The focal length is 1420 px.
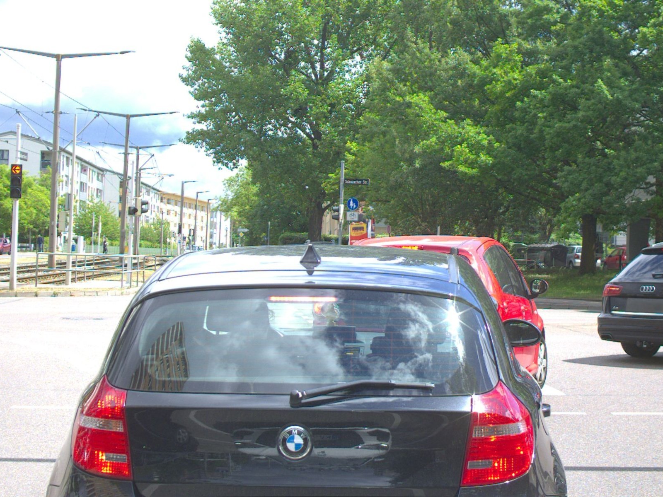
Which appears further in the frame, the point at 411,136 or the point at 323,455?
the point at 411,136

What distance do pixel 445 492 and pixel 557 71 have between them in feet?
137

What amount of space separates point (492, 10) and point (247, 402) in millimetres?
47093

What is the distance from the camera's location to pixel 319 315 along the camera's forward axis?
174 inches

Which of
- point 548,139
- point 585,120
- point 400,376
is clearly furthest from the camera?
point 548,139

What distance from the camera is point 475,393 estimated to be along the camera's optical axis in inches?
167

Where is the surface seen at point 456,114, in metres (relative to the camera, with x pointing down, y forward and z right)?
(-4.23, 44.99, 3.96)

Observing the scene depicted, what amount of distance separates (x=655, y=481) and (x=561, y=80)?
1452 inches

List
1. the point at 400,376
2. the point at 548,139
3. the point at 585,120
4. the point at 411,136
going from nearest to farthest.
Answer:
the point at 400,376 → the point at 585,120 → the point at 548,139 → the point at 411,136

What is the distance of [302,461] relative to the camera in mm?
4093

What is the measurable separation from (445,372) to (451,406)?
0.61 metres

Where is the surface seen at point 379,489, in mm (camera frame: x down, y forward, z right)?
(696, 4126, 138)

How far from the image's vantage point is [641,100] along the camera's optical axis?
35.9 metres

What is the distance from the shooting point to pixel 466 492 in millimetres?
4066

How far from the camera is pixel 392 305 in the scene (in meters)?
4.56

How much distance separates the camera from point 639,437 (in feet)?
34.4

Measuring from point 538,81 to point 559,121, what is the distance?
315 cm

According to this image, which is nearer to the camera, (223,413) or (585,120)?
(223,413)

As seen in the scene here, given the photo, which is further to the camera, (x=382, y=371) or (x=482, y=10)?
(x=482, y=10)

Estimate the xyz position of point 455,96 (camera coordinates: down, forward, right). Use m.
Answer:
(-5.45, 51.27, 4.48)

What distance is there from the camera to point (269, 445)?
4117 mm

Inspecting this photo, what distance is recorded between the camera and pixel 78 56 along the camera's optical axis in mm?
62901

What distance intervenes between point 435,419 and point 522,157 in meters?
39.9
